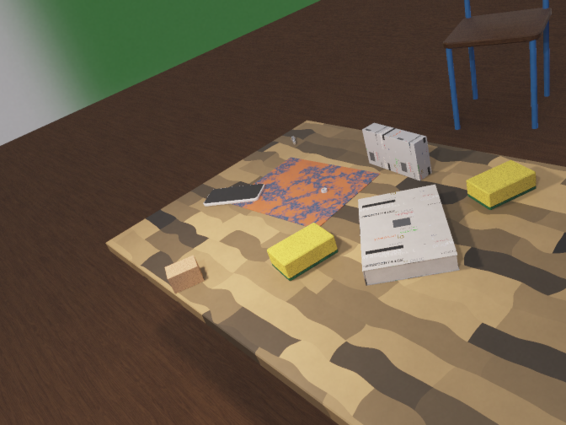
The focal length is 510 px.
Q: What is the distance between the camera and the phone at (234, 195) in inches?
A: 51.1
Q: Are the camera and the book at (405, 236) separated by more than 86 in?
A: no
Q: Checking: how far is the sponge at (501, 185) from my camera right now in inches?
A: 37.7
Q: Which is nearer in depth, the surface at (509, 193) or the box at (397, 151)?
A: surface at (509, 193)
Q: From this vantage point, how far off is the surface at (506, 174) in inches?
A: 38.7
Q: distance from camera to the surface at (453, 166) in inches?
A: 44.8
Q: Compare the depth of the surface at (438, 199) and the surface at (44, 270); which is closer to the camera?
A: surface at (438, 199)
